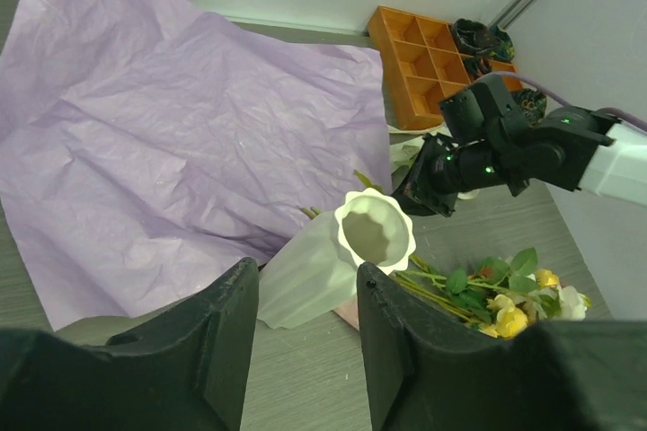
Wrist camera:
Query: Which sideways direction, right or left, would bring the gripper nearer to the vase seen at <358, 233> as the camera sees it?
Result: right
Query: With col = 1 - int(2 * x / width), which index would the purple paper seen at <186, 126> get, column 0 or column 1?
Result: column 1
